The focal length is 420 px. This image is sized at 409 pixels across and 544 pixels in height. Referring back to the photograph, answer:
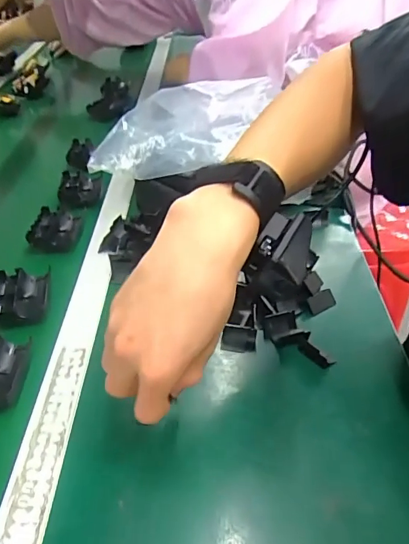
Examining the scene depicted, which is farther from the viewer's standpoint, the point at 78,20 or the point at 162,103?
the point at 78,20

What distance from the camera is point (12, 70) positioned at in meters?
1.25

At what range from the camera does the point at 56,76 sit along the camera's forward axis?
1.45 m

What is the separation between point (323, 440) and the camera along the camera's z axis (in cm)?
34.6

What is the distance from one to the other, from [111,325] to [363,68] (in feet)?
0.83

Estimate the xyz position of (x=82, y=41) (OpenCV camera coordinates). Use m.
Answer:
(-0.296, -0.515, 1.056)

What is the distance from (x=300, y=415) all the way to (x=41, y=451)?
0.23m

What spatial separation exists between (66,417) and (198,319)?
0.580 ft

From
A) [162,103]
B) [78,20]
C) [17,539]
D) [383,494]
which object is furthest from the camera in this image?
[78,20]

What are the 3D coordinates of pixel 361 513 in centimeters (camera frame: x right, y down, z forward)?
(11.0, 17.5, 29.6)

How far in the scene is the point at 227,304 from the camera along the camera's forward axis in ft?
0.89

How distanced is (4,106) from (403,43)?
0.92m

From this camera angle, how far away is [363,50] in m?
0.36

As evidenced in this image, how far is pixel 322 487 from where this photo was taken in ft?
1.03

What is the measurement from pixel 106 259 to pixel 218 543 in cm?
35.1

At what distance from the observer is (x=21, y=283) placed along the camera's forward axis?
48.3 centimetres

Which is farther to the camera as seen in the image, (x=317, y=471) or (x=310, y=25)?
(x=310, y=25)

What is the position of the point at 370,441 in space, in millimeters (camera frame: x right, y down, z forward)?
(129, 139, 342)

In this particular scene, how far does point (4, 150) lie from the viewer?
1112 millimetres

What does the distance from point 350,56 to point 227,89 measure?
0.25 m

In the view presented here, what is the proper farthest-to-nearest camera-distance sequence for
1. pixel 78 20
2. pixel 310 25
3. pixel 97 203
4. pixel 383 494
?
pixel 78 20 > pixel 310 25 > pixel 97 203 > pixel 383 494

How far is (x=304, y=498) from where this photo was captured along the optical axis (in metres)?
0.31

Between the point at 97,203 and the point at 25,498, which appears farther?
the point at 97,203
